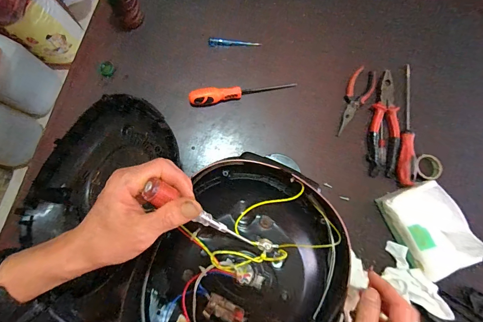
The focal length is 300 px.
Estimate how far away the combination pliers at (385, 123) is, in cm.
58.6
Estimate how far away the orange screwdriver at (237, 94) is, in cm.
61.6
